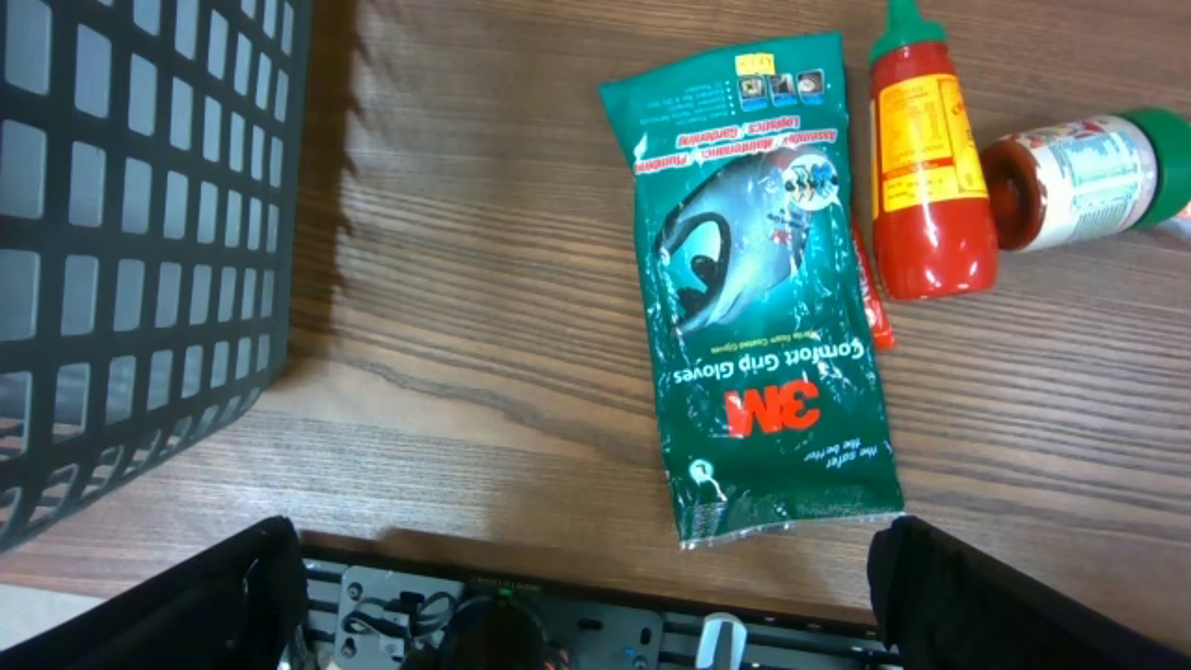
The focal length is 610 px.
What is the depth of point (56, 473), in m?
0.20
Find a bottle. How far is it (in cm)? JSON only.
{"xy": [933, 213], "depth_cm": 32.1}
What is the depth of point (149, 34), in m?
0.22
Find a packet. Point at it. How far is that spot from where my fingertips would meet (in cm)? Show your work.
Where the fingertips would meet: pixel (591, 549), depth ≈ 9.5 cm
Packet: pixel (730, 120), depth ≈ 33.9 cm
Forward = object depth - fingertip depth = 33.9 - 9.5 = 24.4 cm
Right of the fingertips ≈ 7.6 cm
Down from the fingertips ≈ -15.5 cm
Distance = sqrt(forward^2 + right^2 + down^2) = sqrt(24.4^2 + 7.6^2 + (-15.5)^2) = 29.9 cm
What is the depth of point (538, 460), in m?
0.39
